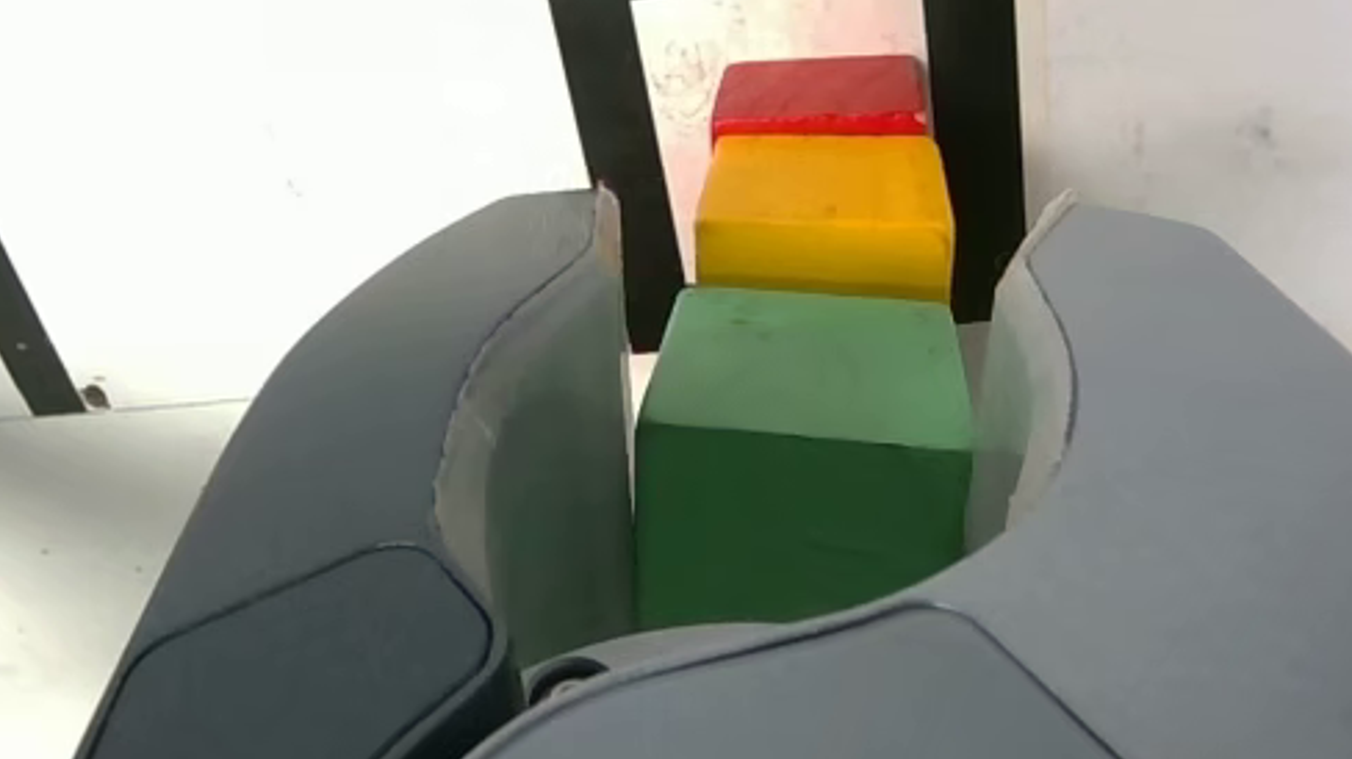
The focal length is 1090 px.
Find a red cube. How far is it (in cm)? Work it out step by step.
Pixel: (818, 101)
Endpoints: (715, 99), (925, 93)
Size in pixels = √((925 - 715)² + (99 - 93)²) = 210 px
Physical size ≈ 4.1 cm
Depth = focal length × physical size / size in pixels = 1090 × 4.1 / 210 = 21.3 cm
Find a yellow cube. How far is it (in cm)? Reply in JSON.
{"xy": [824, 220], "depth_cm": 17.0}
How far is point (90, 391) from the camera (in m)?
0.320
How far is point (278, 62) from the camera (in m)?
0.259
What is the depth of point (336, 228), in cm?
27.8
